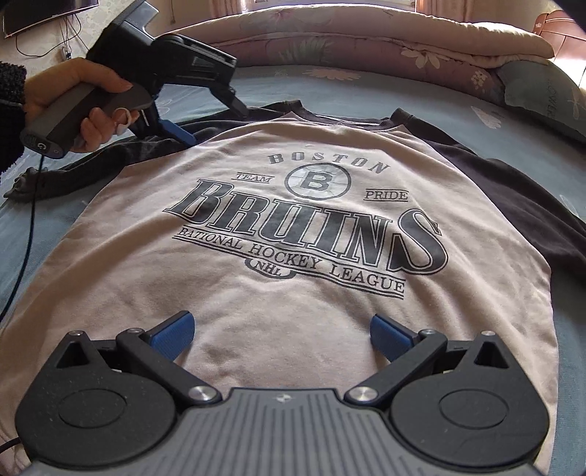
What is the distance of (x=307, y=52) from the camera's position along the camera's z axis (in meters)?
0.681

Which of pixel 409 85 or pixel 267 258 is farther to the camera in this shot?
pixel 409 85

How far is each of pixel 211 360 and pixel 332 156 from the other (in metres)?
0.236

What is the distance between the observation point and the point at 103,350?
7.4cm

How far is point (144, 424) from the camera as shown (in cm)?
4.3

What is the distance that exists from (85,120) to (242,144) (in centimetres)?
18.6

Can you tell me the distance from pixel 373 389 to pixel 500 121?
25.71 inches

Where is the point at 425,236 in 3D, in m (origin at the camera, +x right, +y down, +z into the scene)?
(0.104, -0.010, 0.182)

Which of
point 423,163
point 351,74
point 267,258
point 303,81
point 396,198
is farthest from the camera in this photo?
point 351,74

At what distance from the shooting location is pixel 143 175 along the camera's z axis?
273mm

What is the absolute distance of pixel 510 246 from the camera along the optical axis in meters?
0.168

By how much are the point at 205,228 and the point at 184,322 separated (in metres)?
0.107

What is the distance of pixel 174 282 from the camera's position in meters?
0.178

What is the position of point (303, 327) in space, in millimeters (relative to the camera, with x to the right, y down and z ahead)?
(11, 43, 148)

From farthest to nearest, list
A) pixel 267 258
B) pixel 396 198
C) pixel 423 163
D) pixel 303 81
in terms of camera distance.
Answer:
pixel 303 81 > pixel 423 163 > pixel 396 198 > pixel 267 258

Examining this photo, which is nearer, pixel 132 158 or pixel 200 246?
pixel 200 246

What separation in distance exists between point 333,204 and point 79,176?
12.98 inches

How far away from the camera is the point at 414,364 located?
0.067m

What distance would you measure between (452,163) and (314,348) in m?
0.263

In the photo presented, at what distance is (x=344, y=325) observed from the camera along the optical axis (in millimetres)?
148

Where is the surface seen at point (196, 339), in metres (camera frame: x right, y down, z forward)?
(-0.051, 0.052, 0.146)

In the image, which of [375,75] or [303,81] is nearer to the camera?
[303,81]

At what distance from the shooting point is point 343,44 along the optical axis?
2.071 feet
